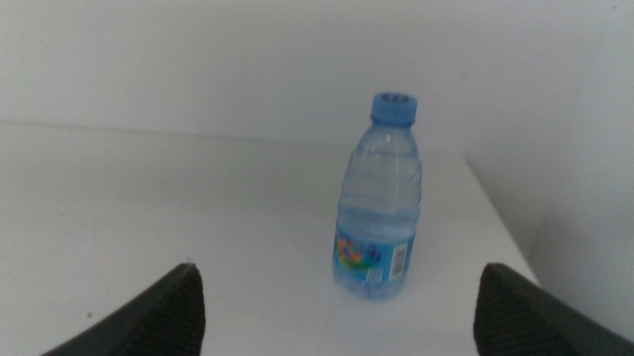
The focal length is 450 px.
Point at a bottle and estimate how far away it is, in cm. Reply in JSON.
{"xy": [381, 213], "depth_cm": 33.5}
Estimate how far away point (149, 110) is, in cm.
63.2
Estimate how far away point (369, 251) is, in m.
0.347
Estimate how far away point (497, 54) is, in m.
0.584
